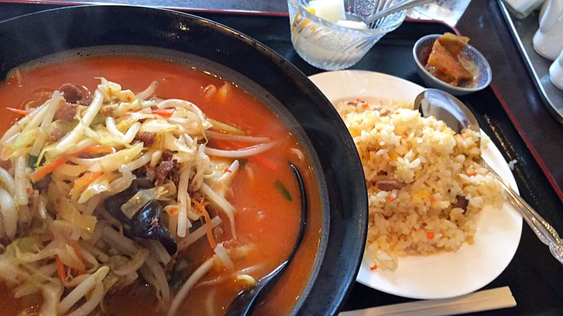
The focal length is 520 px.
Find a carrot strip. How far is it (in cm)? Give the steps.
Position in the image: (64, 160)
Edges: (30, 176), (112, 147)
Size in pixels = sqrt((112 - 30)^2 + (176 - 147)^2) = 87 px
Physical size ≈ 5.4 cm
Depth = focal length * physical size / size in pixels = 520 * 5.4 / 87 = 32.3 cm
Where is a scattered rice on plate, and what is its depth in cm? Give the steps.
Position in the image: (417, 181)
Edges: (374, 99), (454, 250)
Size in pixels = sqrt((454 - 374)^2 + (250 - 99)^2) = 171 px
Physical size ≈ 14.7 cm
Depth = focal length * physical size / size in pixels = 520 * 14.7 / 171 = 44.7 cm
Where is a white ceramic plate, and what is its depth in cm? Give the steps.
Position in the image: (444, 263)
Edges: (355, 70), (476, 289)
Size in pixels = sqrt((476 - 355)^2 + (289 - 70)^2) = 250 px
Physical size ≈ 19.9 cm
Depth = focal length * physical size / size in pixels = 520 * 19.9 / 250 = 41.4 cm
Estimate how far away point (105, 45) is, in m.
0.397
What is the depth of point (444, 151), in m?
0.457
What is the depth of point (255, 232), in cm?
36.0
